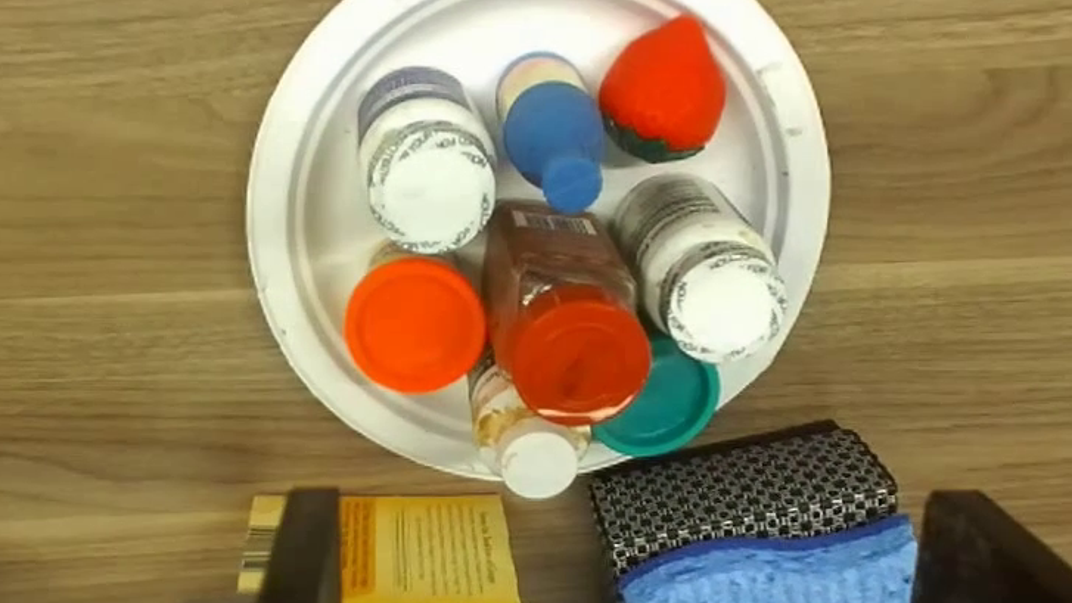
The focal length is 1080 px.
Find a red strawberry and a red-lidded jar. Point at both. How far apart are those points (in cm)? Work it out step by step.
Red strawberry: pixel (665, 90), depth ≈ 35.1 cm
Red-lidded jar: pixel (572, 348), depth ≈ 34.3 cm
Gap in the image plane ≈ 9.0 cm
Depth gap = 35.1 - 34.3 = 0.8 cm
Distance = √(gap in the image plane² + depth gap²) = √(9.0² + 0.8²) = 9.0 cm
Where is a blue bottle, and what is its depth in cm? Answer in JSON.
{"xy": [552, 129], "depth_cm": 34.8}
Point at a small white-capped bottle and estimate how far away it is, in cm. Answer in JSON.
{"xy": [533, 445], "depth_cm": 37.1}
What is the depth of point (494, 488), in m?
0.484
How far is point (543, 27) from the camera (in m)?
0.391
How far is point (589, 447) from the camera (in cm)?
46.5
